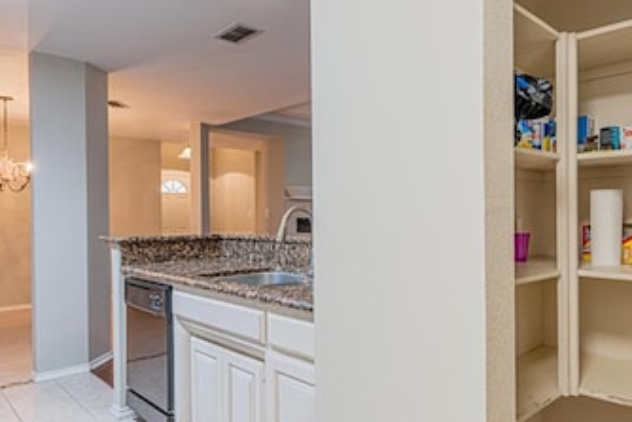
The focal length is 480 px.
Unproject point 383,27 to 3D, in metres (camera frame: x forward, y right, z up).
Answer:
(1.22, 0.18, 0.46)

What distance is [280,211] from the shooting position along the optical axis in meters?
7.14

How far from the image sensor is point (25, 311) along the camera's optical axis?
273 inches

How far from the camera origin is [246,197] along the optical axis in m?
8.02

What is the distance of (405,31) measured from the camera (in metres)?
1.16

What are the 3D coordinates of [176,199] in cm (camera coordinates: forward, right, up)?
(937, -238, 19)

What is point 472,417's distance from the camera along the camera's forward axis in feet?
3.32

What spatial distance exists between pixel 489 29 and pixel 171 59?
3.36 metres

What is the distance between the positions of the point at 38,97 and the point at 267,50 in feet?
5.65

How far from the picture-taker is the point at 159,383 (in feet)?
8.94

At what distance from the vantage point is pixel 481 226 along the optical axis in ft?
3.25

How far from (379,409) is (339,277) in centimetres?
36

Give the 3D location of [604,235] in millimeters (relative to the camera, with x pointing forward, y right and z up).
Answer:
(1521, 1006, -86)

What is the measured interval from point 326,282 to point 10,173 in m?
6.23

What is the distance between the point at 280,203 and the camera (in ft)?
23.5

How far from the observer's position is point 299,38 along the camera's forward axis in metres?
3.41

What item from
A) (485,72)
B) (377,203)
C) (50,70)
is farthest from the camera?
(50,70)

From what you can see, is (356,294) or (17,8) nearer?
(356,294)

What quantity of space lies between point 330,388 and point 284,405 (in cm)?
53

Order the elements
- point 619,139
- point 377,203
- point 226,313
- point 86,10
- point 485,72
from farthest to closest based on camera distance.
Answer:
point 86,10 → point 226,313 → point 619,139 → point 377,203 → point 485,72

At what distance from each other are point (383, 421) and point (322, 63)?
3.24ft

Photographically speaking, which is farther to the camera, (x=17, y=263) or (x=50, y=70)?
(x=17, y=263)

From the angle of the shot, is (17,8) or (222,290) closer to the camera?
(222,290)
